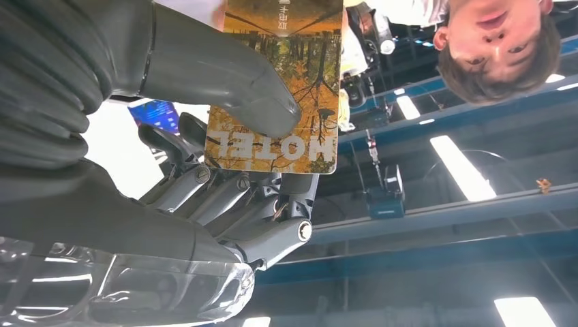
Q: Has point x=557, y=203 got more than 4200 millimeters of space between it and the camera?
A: No
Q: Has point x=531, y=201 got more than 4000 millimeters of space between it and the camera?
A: No
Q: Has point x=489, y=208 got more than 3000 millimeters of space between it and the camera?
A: No
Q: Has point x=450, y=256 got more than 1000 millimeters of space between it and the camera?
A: Yes
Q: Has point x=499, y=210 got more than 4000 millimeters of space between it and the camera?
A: No
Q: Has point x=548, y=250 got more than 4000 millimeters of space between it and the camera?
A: No
